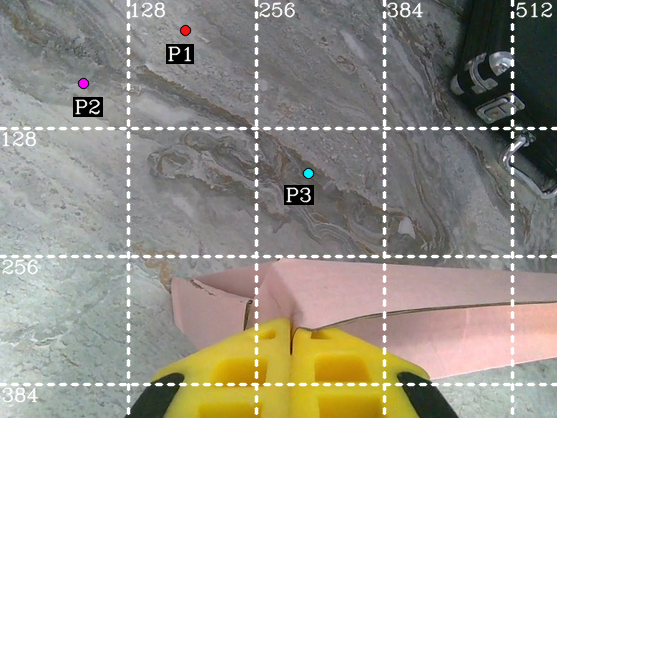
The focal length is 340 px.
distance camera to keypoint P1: 24.7 cm
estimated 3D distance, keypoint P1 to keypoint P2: 8.4 cm
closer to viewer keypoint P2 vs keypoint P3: Keypoint P2
